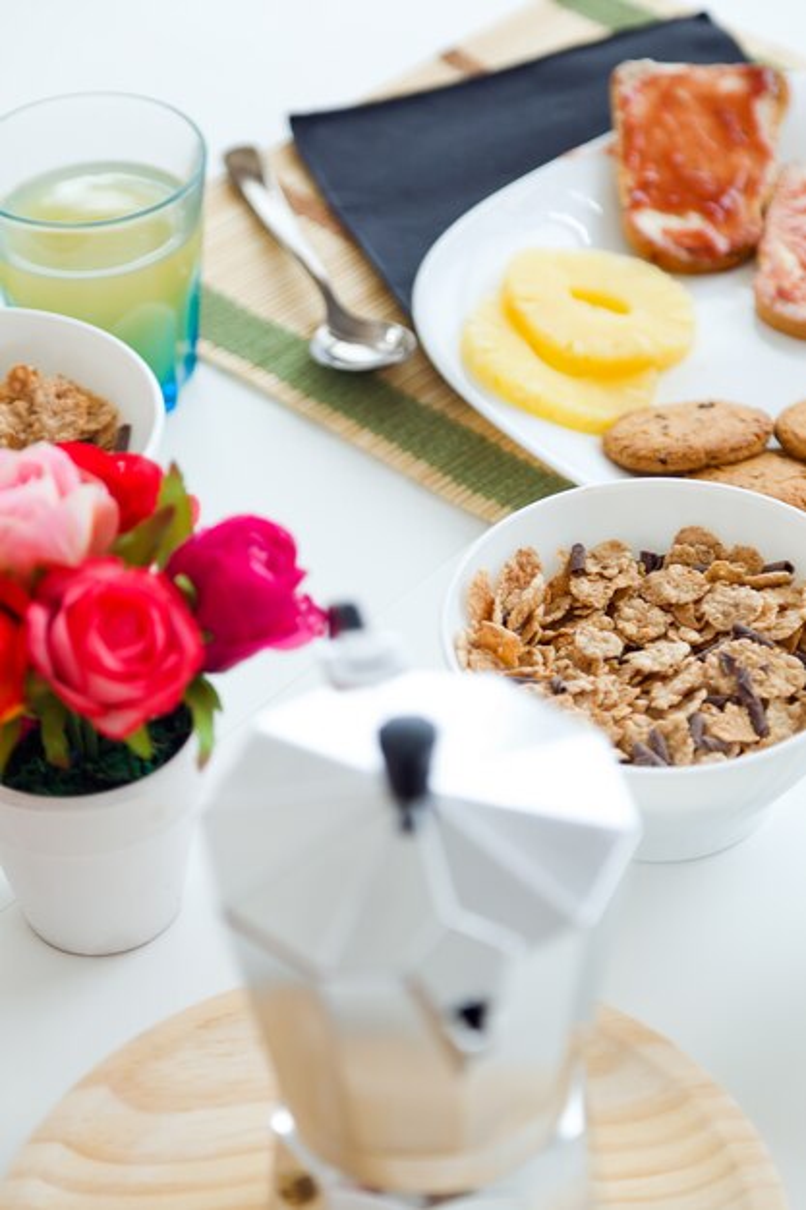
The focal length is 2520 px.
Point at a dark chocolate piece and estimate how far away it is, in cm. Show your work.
Position in the image: (752, 702)
Endpoints: (739, 667), (764, 737)
Size in pixels = √((764 - 739)² + (737 - 667)²) = 74 px
Physical size ≈ 2.2 cm
Depth = focal length · physical size / size in pixels = 2520 · 2.2 / 74 = 74.9 cm
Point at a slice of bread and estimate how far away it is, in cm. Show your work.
Position in the image: (696, 159)
Endpoints: (690, 271), (700, 66)
Size in pixels = √((700 - 690)² + (271 - 66)²) = 205 px
Physical size ≈ 8.3 cm
Depth = focal length · physical size / size in pixels = 2520 · 8.3 / 205 = 102.0 cm
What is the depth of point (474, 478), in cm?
90.9
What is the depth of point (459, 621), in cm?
77.7
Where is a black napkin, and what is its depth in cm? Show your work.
Position in the image: (474, 138)
Endpoints: (331, 203), (721, 29)
Size in pixels = √((721 - 331)² + (203 - 29)²) = 427 px
Physical size ≈ 18.2 cm
Depth = focal length · physical size / size in pixels = 2520 · 18.2 / 427 = 107.4 cm
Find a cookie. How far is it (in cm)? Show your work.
Position in the image: (687, 437)
Endpoints: (604, 445), (772, 428)
Size in pixels = √((772 - 604)² + (445 - 428)²) = 169 px
Physical size ≈ 5.9 cm
Depth = focal length · physical size / size in pixels = 2520 · 5.9 / 169 = 88.0 cm
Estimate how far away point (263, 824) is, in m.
0.567
